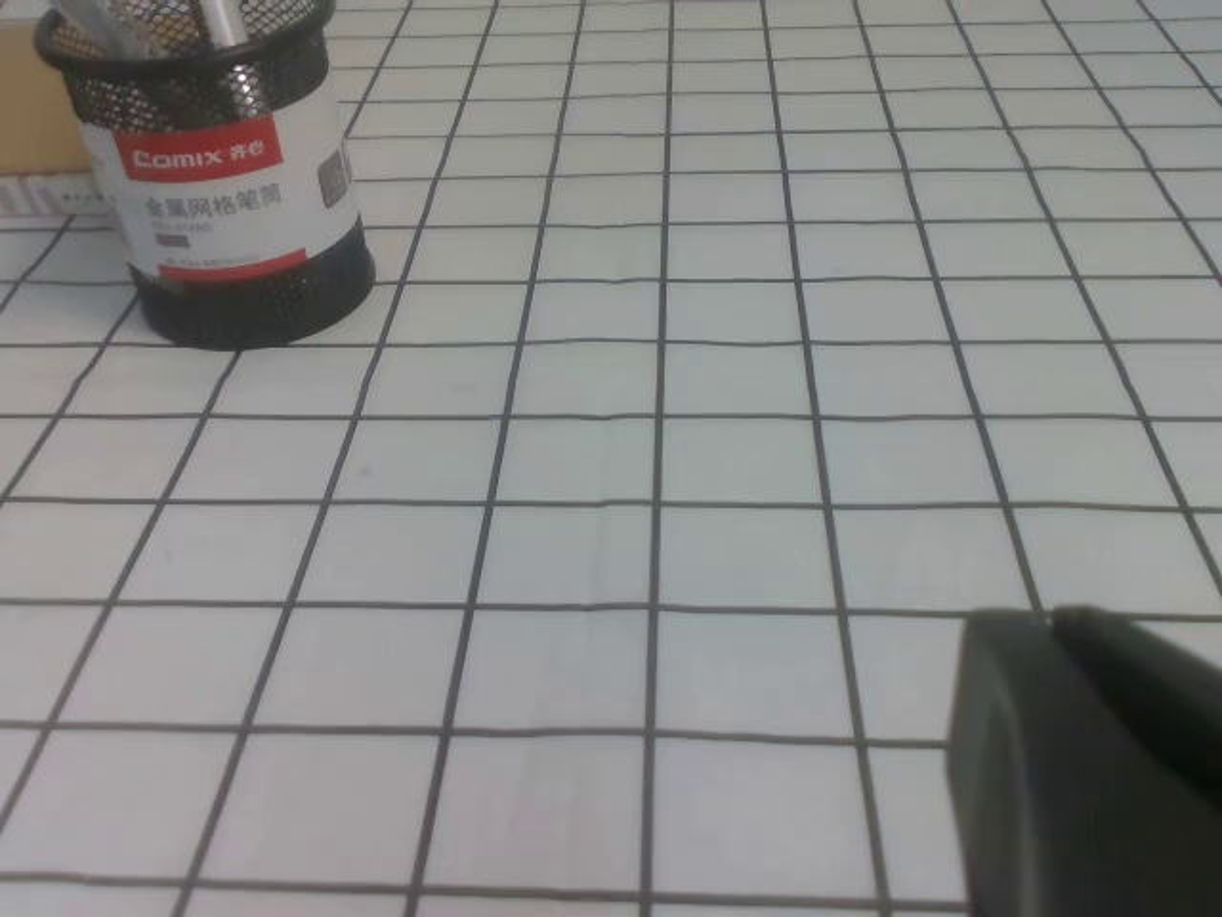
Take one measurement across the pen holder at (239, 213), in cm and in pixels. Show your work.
Physical size: about 7.8 cm
Edge pixels: (96, 182), (345, 145)
Size in pixels = sqrt((345 - 96)^2 + (182 - 145)^2) = 252 px
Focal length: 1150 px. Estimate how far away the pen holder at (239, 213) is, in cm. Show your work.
Depth = focal length * physical size / size in pixels = 1150 * 7.8 / 252 = 35.6 cm
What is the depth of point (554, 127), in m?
0.51
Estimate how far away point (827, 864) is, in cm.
24.3
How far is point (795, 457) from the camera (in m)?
0.34
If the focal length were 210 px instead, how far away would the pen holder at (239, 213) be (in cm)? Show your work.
Depth = focal length * physical size / size in pixels = 210 * 7.8 / 252 = 6.5 cm
